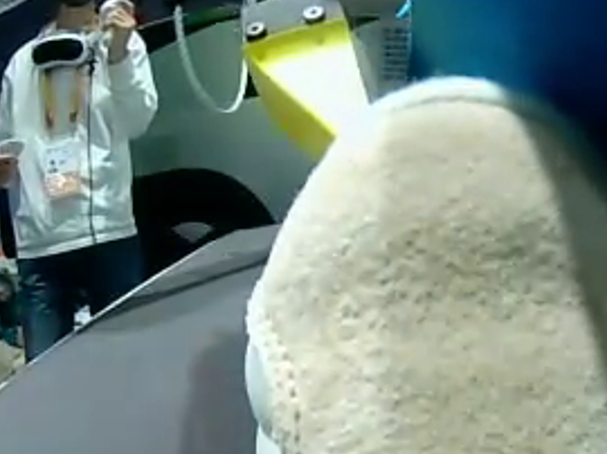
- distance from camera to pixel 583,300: 5.4cm
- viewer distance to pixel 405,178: 6.1cm
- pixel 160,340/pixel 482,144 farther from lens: pixel 160,340
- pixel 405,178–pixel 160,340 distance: 35.8cm
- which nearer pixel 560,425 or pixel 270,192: pixel 560,425
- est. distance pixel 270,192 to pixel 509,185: 269.2cm
